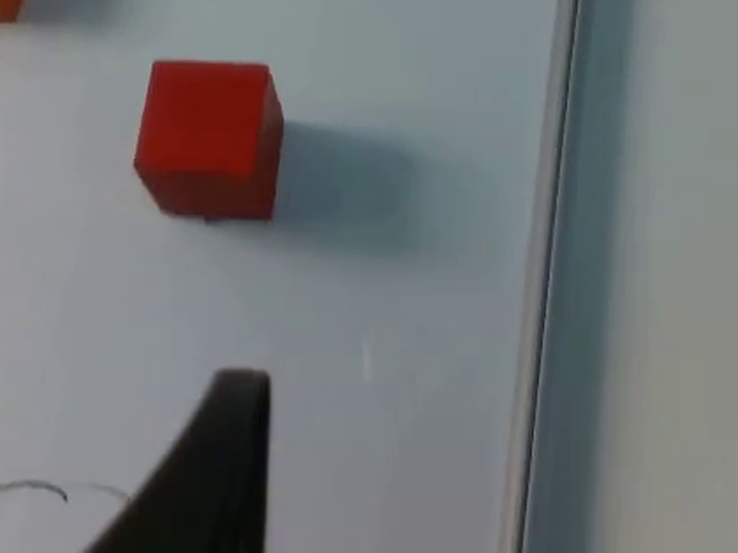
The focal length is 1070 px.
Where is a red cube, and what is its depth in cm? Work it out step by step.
Position in the image: (210, 140)
Edge pixels: (205, 217), (212, 62)
Span in pixels = sqrt((212 - 205)**2 + (217 - 62)**2) = 155 px
Real span ~ 6.8 cm
Distance = focal length * real span / span in pixels = 1070 * 6.8 / 155 = 46.9 cm
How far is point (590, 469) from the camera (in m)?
0.409
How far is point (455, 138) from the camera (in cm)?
47.4
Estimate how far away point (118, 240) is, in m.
0.472
